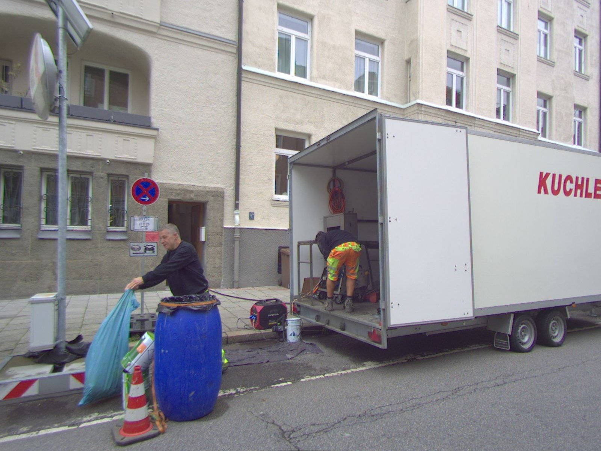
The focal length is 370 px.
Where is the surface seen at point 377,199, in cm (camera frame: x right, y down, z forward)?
(86, -28, 409)

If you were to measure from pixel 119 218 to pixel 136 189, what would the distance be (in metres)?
4.00

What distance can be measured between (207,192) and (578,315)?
29.1 ft

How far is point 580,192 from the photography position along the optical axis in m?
5.82

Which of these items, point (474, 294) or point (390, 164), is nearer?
point (390, 164)

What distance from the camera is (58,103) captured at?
4206 millimetres

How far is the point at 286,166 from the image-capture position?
638 centimetres

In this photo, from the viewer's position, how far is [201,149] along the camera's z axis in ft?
32.4

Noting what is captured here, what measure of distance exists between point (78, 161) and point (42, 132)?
872 millimetres

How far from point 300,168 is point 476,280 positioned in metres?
3.30

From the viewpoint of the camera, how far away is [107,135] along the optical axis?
28.6 ft

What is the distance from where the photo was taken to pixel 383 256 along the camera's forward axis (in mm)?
3991

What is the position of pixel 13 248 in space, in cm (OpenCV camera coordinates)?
(-613, 47, 796)

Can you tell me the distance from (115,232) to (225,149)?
345 centimetres

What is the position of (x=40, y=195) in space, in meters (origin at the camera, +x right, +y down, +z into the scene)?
(-5.80, -0.64, 8.32)

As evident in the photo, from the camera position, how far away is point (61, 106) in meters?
4.42

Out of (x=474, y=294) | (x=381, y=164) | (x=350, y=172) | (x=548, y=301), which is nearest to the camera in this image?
(x=381, y=164)

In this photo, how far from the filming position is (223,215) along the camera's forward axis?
33.2 ft

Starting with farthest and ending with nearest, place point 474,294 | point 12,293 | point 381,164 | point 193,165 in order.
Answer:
point 193,165 → point 12,293 → point 474,294 → point 381,164

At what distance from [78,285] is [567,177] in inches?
386

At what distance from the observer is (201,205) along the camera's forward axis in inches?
409

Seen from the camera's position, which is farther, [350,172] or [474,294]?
[350,172]

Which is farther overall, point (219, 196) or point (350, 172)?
point (219, 196)
